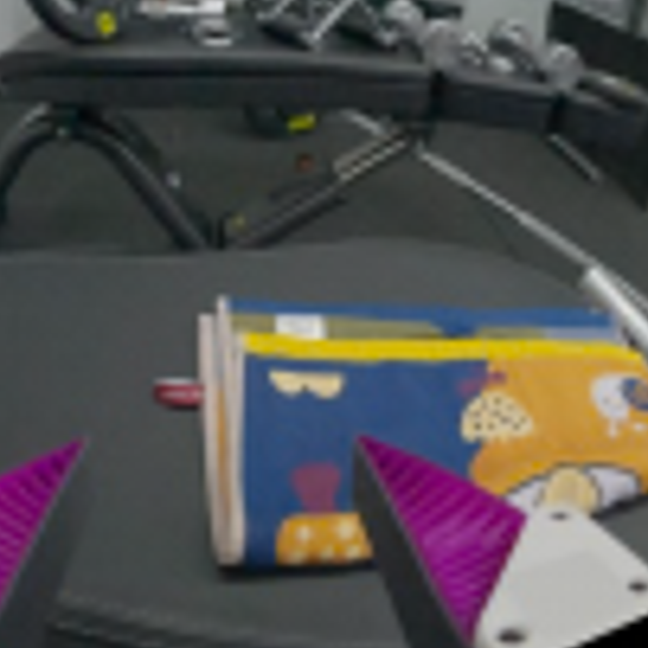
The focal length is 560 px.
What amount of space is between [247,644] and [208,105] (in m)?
0.691

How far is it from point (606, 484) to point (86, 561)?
0.289m

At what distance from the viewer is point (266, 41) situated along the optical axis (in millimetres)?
783

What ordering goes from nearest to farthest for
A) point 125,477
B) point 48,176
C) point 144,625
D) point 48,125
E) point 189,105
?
point 144,625, point 125,477, point 189,105, point 48,125, point 48,176

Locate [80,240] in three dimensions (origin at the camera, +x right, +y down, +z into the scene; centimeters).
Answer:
(-62.5, -20.6, 134.2)

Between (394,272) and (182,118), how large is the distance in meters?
1.871

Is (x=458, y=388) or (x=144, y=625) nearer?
(x=144, y=625)

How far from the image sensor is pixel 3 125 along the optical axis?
5.719 ft

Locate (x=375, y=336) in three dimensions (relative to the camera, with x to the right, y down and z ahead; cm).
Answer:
(3.4, 0.9, 37.2)

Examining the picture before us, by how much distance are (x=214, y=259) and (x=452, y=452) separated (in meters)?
0.236

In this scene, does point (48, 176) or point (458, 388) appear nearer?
point (458, 388)

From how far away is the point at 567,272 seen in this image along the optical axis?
1.651 m

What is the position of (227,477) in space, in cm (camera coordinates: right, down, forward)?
(-4.5, 7.8, 27.3)

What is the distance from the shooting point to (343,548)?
25.6 cm

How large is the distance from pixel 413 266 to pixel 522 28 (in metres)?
0.813

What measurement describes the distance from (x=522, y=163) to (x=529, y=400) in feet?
7.333

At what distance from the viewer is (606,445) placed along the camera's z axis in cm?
32.8

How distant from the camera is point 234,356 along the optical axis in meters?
0.335

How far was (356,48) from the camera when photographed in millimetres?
813

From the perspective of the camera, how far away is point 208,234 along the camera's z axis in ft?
3.341

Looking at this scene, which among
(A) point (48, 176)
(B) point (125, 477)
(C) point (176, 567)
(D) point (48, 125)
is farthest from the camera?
(A) point (48, 176)

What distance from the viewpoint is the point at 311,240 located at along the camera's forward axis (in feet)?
4.946

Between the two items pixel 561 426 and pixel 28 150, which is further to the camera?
pixel 28 150
